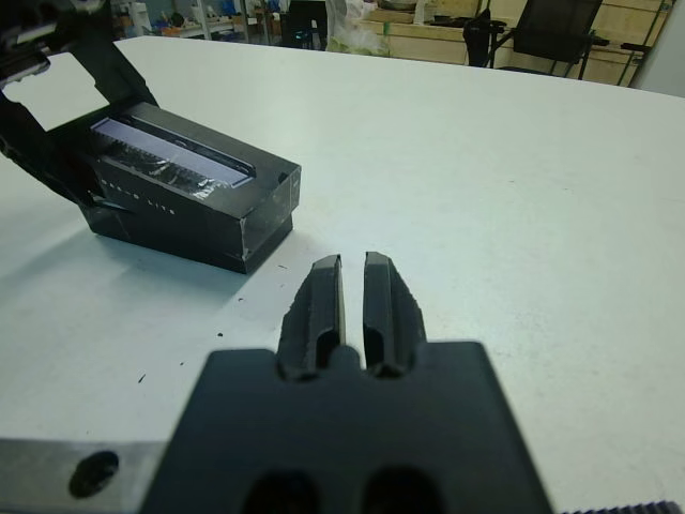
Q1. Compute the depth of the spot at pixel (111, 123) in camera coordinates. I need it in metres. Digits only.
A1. 0.162

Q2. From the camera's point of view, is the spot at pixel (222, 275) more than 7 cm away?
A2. yes

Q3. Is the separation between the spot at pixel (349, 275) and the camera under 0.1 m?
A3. no

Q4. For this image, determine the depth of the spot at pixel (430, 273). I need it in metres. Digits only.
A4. 0.167

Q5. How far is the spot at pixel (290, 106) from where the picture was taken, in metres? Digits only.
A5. 0.366

